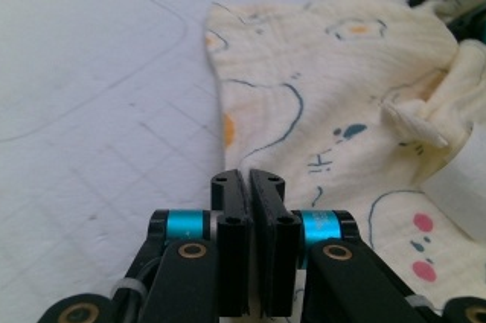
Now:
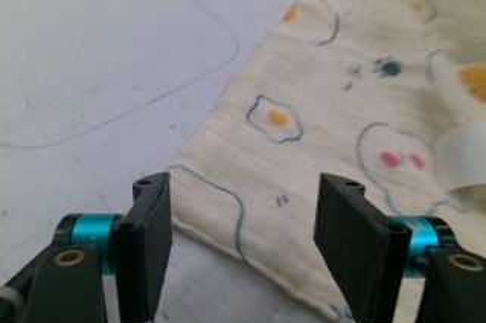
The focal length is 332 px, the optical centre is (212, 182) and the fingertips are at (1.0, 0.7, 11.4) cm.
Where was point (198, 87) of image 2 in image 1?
[153, 68]
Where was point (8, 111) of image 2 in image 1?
out of view
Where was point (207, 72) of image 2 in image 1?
[160, 54]
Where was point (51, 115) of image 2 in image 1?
[22, 110]
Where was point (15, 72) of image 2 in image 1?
out of view
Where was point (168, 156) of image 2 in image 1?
[129, 129]
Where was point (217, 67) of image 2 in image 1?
[168, 49]
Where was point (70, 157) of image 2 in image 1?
[44, 142]
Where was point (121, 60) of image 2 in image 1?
[80, 56]
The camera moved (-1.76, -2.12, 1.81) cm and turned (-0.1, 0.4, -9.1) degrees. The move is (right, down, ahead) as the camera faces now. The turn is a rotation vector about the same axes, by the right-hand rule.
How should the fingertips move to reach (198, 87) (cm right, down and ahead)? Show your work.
In image 1: (153, 68)
Lens distortion: small
Without the rotation = (153, 68) rotated by (0.1, -0.4, 9.1) degrees = (169, 59)
Disparity in x = 169 - 198 = -29 px
Pixels from centre = 169 - 212 = -43 px
Depth = (focal length * move right - pixels from centre * move ahead) / disparity = (332 * (-1.76) - (-43) * 1.81) / (-29) = (-584.32 - (-77.83)) / (-29) = -506.49 / (-29) = 17.5 cm
Right of the camera = (x - centre x) * depth / focal length = (198 - 212) * 17.5 / 332 = -0.7 cm
Down from the camera = (y - centre y) * depth / focal length = (87 - 182) * 17.5 / 332 = -5.0 cm
Offset = (right, down, depth) - fingertips = (-0.7, -5.0, 17.5) - (1.0, 0.7, 11.4) = (-1.7, -5.7, 6.1) cm
Between the fingers? no
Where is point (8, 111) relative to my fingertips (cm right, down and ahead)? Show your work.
In image 1: out of view, so can't triangulate
Estimated depth ≈ 14.5 cm
Right of the camera = (x - centre x) * depth / focal length = (8 - 212) * 14.5 / 332 = -8.9 cm
Down from the camera = (y - centre y) * depth / focal length = (111 - 182) * 14.5 / 332 = -3.1 cm
Offset = (right, down, depth) - fingertips = (-8.9, -3.1, 14.5) - (1.0, 0.7, 11.4) = (-9.9, -3.8, 3.1) cm
Between the fingers? no
